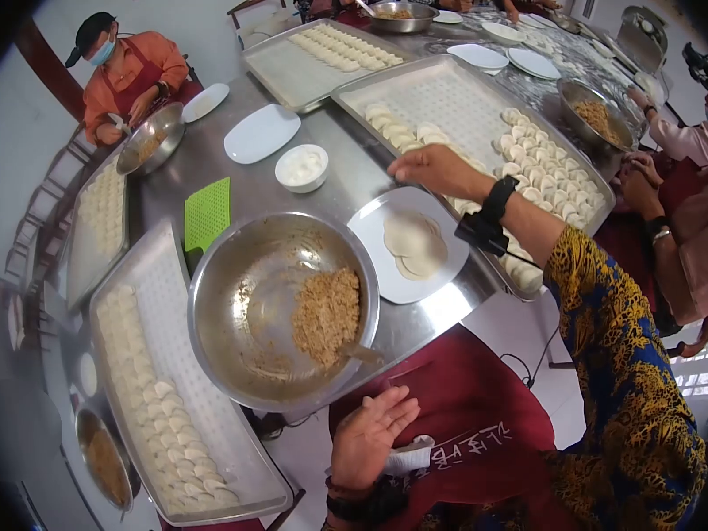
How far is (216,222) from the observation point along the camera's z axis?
0.502m

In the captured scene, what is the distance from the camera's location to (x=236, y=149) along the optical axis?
0.542 m

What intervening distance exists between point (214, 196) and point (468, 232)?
51.0cm

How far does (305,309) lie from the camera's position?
376 millimetres

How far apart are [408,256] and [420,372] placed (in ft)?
0.723

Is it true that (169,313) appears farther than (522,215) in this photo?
Yes

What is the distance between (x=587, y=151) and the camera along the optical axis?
18.96 inches

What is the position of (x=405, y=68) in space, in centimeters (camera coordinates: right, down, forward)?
(13.4, -52.0, 57.0)

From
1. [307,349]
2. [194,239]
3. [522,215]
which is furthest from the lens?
[194,239]

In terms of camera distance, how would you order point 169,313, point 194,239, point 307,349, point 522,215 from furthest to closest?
point 194,239
point 169,313
point 307,349
point 522,215

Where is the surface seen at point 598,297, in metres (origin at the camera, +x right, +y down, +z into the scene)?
(0.249, 0.032, 0.192)

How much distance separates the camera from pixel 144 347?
42.4 cm

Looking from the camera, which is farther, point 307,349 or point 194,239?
point 194,239

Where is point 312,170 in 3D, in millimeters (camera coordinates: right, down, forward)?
(-74, -169, 456)

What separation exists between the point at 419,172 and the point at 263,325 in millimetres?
336

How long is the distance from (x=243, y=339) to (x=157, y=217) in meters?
0.525

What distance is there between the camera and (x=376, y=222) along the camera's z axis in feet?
1.445

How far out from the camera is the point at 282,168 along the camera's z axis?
1.531 ft

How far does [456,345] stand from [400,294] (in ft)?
0.613

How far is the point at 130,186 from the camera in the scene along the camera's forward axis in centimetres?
64.4

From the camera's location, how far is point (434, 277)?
1.309ft

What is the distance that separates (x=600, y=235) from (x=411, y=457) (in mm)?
756
